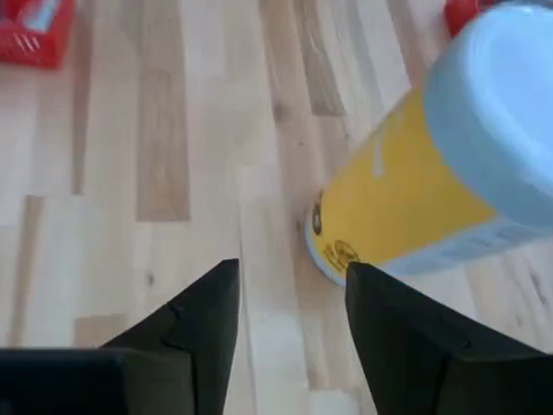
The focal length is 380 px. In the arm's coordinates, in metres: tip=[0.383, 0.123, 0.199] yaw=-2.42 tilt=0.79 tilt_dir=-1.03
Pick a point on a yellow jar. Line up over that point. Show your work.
Yellow jar: at (441, 173)
Spot straight below the gripper: (224, 334)
Offset right in the picture ≈ 0.081 m
Offset up in the picture ≈ 0.058 m
Picture right, in the arm's axes = (cos(yaw), sin(yaw)) = (cos(-2.42), sin(-2.42)) = (-0.751, -0.661)
Picture up, in the arm's axes = (-sin(yaw), cos(yaw)) = (0.661, -0.751)
Move = offset right * picture right + offset up * picture up = 0.081 * (-0.751, -0.661) + 0.058 * (0.661, -0.751) = (-0.022, -0.097) m
New position = tip + move = (0.383, 0.123) + (-0.022, -0.097) = (0.361, 0.026) m
Distance to move = sqrt((-0.022)^2 + (-0.097)^2) = 0.099 m
Lined up before moving (within 0.02 m)? 0.099 >= 0.02, so no
